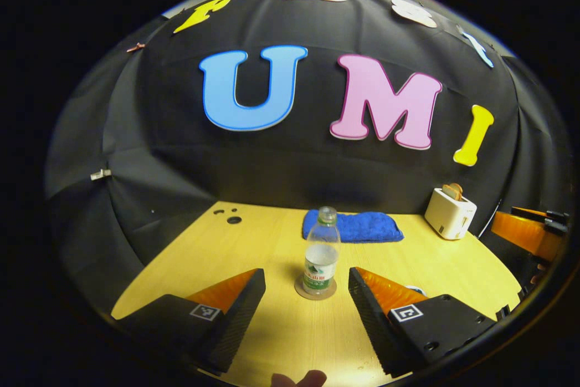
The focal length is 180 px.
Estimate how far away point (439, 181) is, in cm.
56.6
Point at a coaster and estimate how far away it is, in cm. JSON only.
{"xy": [332, 289], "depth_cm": 35.5}
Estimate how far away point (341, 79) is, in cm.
41.4
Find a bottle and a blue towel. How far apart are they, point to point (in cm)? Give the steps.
Bottle: at (324, 236), depth ≈ 27.2 cm
Blue towel: at (368, 227), depth ≈ 57.6 cm
Offset across the image ≈ 19.5 cm
Depth offset = 57.6 − 27.2 = 30.4 cm
Distance = √(offset across the image² + depth offset²) = √(19.5² + 30.4²) = 36.1 cm
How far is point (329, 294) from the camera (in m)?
0.341
